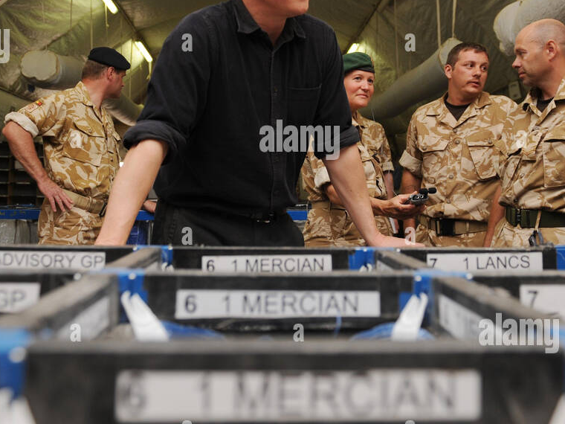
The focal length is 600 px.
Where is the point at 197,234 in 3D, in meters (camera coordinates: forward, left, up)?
(1.60, 0.22, -0.06)

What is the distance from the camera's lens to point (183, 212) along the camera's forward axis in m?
1.62

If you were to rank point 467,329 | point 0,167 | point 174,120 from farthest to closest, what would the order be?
point 0,167, point 174,120, point 467,329

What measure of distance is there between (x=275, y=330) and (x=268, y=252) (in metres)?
0.23

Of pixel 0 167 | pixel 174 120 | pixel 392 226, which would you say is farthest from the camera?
pixel 0 167

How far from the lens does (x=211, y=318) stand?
29.7 inches

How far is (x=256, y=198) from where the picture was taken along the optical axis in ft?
5.22

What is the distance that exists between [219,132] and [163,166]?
0.21 m

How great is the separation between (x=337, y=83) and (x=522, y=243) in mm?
1451

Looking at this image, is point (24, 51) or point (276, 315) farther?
point (24, 51)

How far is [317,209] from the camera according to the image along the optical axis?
157 inches

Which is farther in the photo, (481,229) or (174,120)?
(481,229)

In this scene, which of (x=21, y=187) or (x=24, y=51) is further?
(x=21, y=187)

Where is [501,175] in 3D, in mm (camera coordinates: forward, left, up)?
(3315, -1222, 206)

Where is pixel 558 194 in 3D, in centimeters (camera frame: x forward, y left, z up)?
(273, -127, 8)

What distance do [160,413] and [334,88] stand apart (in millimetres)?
1491

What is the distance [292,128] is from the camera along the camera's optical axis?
5.57 ft

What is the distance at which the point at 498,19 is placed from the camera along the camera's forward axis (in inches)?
159

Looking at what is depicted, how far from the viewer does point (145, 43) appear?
9.34 metres

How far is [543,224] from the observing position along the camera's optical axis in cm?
276

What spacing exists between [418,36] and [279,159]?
5697mm

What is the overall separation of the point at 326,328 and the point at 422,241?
347 centimetres

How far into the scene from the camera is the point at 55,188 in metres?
3.70
